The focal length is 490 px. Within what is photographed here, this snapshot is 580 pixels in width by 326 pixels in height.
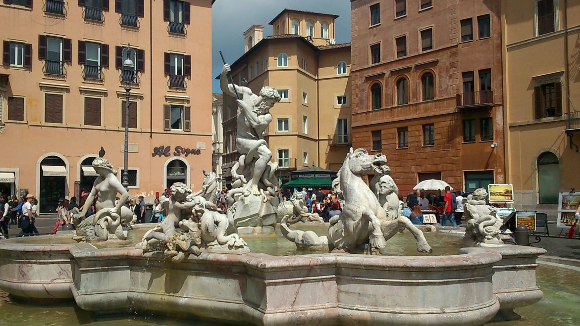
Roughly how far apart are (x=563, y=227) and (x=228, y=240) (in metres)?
14.4

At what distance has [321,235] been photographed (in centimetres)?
915

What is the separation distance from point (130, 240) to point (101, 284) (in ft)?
7.71

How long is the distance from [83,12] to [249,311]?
106 feet

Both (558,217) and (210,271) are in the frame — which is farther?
(558,217)

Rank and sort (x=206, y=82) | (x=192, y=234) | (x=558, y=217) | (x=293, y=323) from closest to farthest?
1. (x=293, y=323)
2. (x=192, y=234)
3. (x=558, y=217)
4. (x=206, y=82)

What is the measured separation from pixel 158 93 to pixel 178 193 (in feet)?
97.3

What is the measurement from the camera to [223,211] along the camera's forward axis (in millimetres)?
8890

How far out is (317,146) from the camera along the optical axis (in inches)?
1862

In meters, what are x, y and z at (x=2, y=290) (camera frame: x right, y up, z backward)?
(-4.05, -1.80, -6.67)

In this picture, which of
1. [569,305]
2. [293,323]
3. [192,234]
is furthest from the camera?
[569,305]

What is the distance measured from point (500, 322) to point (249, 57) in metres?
46.2

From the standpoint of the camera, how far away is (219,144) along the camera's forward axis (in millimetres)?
62810

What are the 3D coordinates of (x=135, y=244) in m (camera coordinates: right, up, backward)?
(-2.18, -1.14, -6.76)

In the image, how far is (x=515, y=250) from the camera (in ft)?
17.2

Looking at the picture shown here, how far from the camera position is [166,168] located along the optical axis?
33.3 m

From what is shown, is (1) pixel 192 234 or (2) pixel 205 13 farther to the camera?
(2) pixel 205 13

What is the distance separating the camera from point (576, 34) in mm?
26264

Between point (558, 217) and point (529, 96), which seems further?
point (529, 96)

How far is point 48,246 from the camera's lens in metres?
5.68

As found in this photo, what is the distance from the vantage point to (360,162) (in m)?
5.71

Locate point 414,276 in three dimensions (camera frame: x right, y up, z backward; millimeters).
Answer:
(1078, -991, -4287)

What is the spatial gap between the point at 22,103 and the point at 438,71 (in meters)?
26.5
